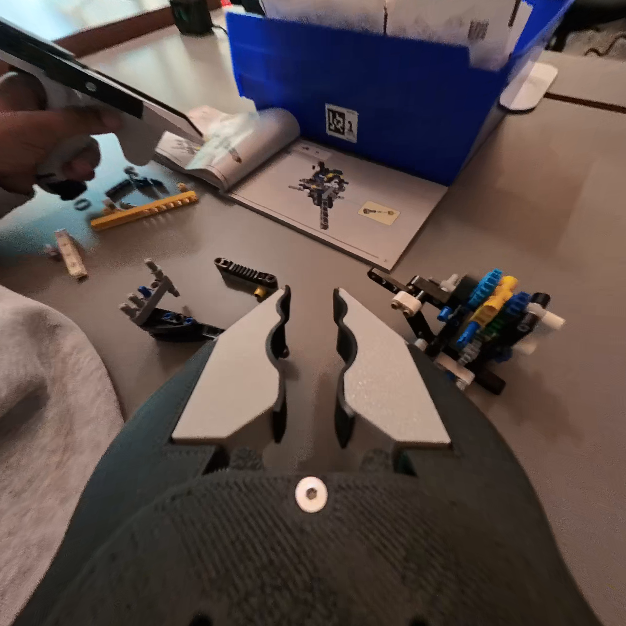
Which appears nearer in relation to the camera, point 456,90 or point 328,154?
point 456,90

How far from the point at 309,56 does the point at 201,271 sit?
22.8 cm

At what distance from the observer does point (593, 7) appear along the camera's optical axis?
4.307 feet

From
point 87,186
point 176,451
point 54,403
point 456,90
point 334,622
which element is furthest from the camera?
point 87,186

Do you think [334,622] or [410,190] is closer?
[334,622]

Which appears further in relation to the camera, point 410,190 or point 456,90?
point 410,190

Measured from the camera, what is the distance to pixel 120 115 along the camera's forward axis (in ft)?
0.78

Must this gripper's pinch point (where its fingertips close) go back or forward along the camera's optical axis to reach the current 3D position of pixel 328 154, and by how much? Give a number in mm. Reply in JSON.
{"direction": "forward", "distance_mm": 149}

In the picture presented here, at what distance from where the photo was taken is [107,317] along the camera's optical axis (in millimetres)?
205

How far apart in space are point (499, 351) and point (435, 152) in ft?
0.66

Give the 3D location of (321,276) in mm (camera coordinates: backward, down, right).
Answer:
(-216, -30, 7)

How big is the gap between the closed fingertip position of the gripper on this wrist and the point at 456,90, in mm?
199

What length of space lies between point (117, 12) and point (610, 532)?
107.8cm

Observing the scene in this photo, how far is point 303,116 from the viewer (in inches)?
12.02

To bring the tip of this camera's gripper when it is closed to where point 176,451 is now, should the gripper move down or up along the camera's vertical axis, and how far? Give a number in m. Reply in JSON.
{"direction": "down", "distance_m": 0.046}

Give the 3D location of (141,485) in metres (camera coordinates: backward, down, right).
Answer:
(-0.054, 0.036, -0.036)

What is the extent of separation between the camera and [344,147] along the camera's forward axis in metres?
0.30

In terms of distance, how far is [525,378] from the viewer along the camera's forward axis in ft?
0.54

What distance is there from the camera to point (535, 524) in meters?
0.05

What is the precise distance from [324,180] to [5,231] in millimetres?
328

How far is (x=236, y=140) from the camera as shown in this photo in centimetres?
27.0

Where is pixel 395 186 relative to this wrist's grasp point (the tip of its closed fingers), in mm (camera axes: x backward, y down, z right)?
(-113, -113, 83)

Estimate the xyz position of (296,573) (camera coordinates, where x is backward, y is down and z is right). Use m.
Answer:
(-0.041, 0.040, -0.003)

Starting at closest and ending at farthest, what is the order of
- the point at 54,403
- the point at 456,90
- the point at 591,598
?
the point at 591,598, the point at 54,403, the point at 456,90

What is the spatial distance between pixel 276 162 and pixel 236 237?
0.386 feet

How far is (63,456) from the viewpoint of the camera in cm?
15.5

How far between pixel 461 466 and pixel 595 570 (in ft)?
0.46
